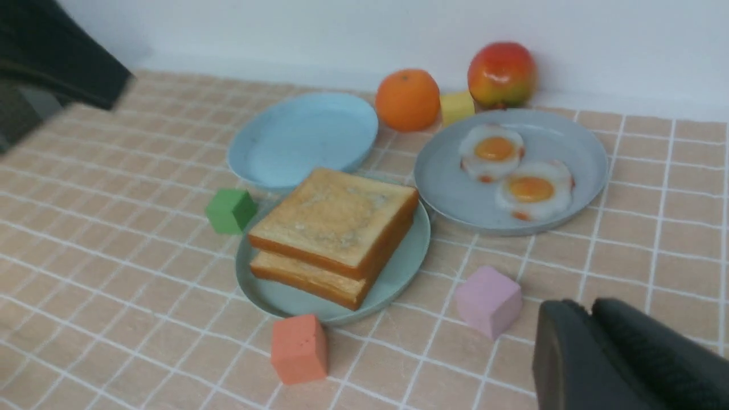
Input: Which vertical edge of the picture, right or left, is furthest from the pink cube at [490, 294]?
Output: left
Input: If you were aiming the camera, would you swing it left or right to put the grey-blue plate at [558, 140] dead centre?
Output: right
